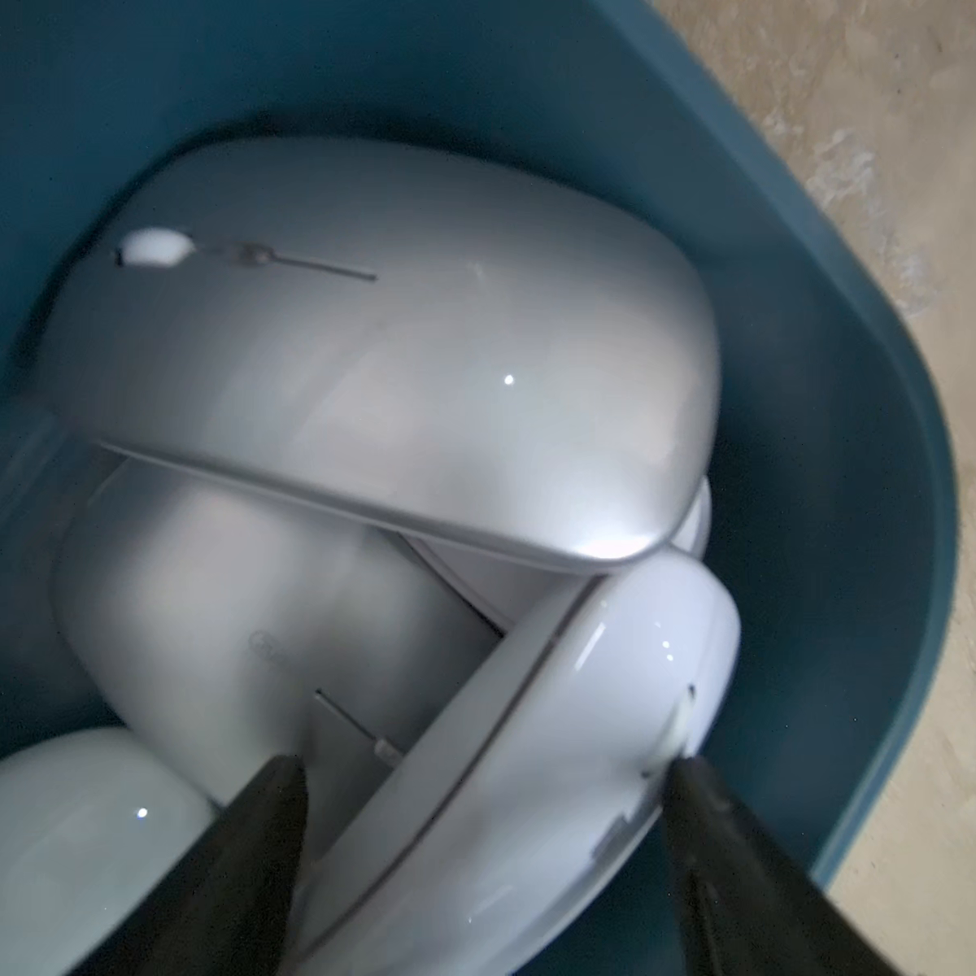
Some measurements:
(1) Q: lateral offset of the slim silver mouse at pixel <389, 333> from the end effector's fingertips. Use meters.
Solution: left by 0.013 m
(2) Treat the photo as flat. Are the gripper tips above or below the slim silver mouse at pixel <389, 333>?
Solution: below
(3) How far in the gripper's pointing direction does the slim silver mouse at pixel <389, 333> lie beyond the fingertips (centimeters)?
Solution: 0.9 cm
